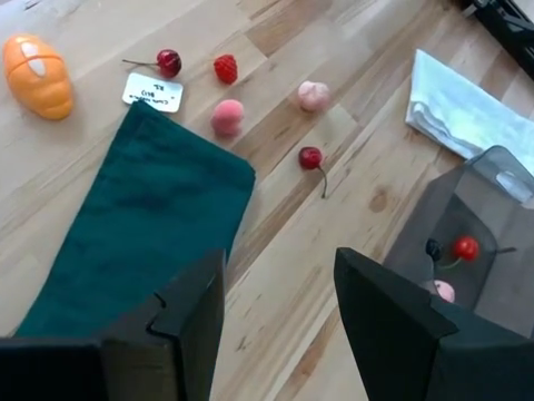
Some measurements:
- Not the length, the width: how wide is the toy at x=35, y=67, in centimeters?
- 4 centimeters
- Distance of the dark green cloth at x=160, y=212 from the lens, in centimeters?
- 30 centimeters
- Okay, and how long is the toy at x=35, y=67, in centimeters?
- 7 centimeters
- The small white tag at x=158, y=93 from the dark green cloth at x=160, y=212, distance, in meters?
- 0.12 meters
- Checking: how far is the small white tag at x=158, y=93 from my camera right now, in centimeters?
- 33 centimeters
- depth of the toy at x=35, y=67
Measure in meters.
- 0.27 meters
